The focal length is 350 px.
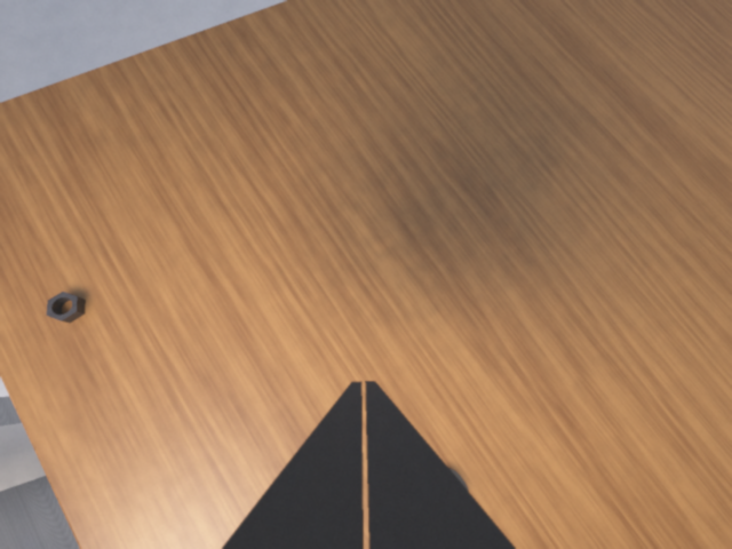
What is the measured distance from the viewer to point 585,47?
34.8 centimetres

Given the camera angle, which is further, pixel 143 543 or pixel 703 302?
pixel 703 302

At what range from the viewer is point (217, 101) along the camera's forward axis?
0.275m

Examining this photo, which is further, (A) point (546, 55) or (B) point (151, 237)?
(A) point (546, 55)

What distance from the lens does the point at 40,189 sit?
0.237 m

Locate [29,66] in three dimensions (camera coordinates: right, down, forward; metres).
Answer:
(-1.034, -0.637, 1.067)

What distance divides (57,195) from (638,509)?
44.0 centimetres

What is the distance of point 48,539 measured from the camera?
556 mm

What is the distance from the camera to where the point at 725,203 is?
312 mm

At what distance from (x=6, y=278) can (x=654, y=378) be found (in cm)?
44.5

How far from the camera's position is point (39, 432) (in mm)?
197

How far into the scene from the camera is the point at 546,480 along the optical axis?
0.224 metres

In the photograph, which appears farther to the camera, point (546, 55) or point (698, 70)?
point (698, 70)

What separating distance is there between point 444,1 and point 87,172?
34.9 cm

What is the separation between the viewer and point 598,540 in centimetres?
21.8

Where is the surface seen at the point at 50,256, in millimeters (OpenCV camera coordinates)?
(-204, -12, 226)

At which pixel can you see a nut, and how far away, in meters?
(60, 302), 0.215 meters

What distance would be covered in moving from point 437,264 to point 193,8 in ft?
4.853
